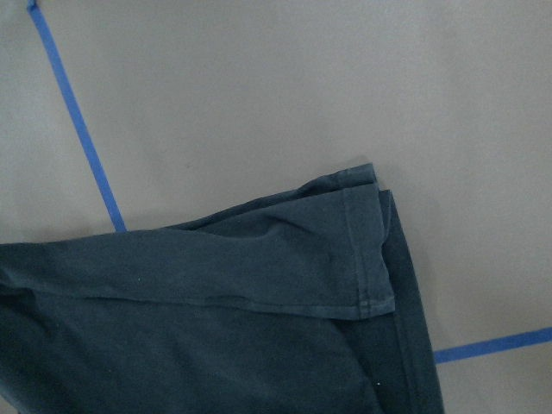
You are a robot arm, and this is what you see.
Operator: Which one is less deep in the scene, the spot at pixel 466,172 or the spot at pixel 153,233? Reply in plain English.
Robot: the spot at pixel 466,172
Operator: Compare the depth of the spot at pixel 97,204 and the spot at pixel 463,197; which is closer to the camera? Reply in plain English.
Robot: The spot at pixel 463,197, by the look of it.
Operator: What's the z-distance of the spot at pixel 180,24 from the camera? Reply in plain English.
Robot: The depth is 27.9 cm.
